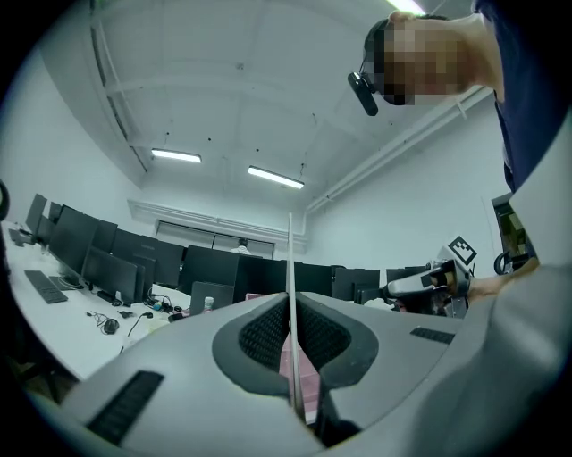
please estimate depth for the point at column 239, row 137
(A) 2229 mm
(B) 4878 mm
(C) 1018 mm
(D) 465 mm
(A)
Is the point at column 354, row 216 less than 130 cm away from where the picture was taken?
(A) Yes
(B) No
(B)
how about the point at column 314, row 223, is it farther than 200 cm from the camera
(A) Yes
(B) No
(A)
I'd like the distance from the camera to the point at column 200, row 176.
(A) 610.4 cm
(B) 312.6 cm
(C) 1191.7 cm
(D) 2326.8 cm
(B)
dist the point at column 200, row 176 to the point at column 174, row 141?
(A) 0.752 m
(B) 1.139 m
(B)
